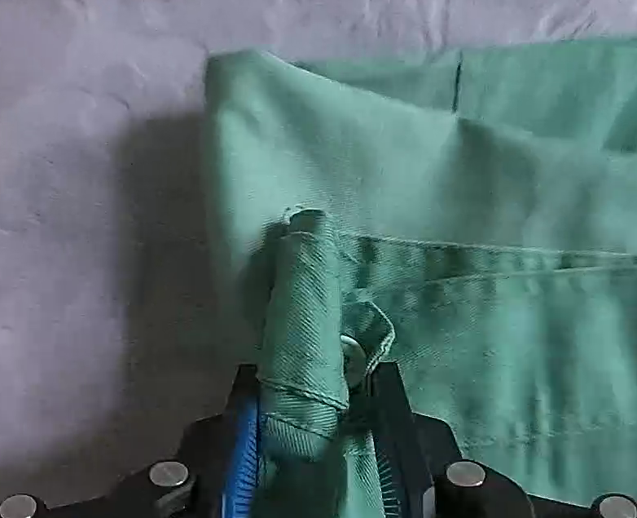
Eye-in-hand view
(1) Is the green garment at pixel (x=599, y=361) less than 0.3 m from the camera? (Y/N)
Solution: Y.
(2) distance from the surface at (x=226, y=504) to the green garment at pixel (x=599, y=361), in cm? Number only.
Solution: 12.8
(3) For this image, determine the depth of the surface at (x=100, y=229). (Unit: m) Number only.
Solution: 0.149
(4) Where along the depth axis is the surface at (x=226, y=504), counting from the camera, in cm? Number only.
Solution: 7.4
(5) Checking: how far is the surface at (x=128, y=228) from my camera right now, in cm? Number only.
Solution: 15.0
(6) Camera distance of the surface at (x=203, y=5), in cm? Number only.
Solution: 16.8
